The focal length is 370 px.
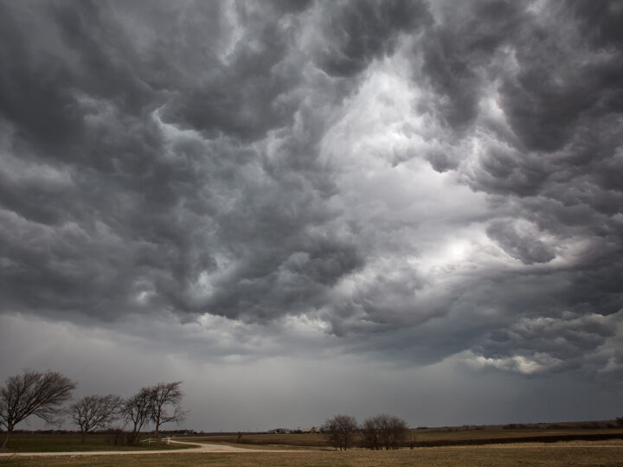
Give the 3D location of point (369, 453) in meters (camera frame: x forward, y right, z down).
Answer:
(55.88, 8.68, 33.20)

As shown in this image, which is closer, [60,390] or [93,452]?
[93,452]

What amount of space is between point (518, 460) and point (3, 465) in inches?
1618

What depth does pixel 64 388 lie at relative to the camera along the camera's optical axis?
67125 millimetres

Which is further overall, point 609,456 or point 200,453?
point 200,453

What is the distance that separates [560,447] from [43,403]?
84166 millimetres

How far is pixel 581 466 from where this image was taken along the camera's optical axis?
83.2ft

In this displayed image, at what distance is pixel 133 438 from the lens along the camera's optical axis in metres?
78.0

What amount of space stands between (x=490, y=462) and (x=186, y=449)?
58.2 metres

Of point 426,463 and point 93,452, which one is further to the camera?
point 93,452

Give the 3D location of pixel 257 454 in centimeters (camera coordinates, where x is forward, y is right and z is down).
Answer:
(5206, -760, 3106)

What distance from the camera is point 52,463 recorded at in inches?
1177

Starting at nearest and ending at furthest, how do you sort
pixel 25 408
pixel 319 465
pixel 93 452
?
1. pixel 319 465
2. pixel 93 452
3. pixel 25 408

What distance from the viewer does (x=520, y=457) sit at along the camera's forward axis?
118 ft

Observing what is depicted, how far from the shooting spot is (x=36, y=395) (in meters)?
64.2

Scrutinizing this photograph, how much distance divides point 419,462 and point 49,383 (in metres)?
65.4

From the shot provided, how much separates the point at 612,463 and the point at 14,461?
47.3 m

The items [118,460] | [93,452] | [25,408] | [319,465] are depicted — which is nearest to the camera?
[319,465]

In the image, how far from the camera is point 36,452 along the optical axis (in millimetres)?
45688

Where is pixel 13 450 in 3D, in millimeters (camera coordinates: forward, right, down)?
(50344, -40497, 29447)

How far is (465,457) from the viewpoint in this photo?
36781 mm

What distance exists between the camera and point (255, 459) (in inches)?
1556

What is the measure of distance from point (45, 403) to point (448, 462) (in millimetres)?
68380
